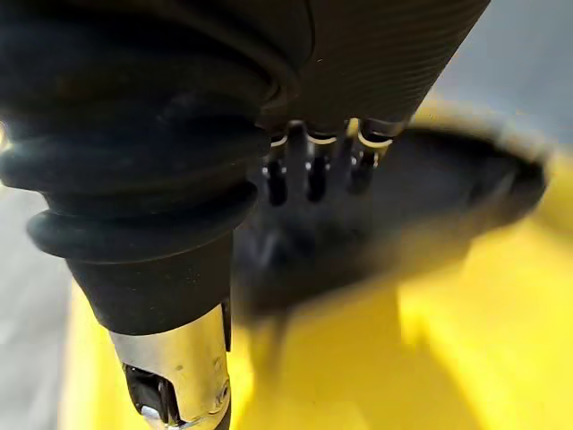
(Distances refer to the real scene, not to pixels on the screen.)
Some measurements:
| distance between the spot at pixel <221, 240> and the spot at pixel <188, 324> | 2.2 cm |
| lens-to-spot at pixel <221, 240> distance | 6.0 cm |
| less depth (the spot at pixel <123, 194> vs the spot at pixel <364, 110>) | the spot at pixel <123, 194> |
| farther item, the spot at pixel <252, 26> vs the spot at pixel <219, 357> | the spot at pixel <219, 357> |
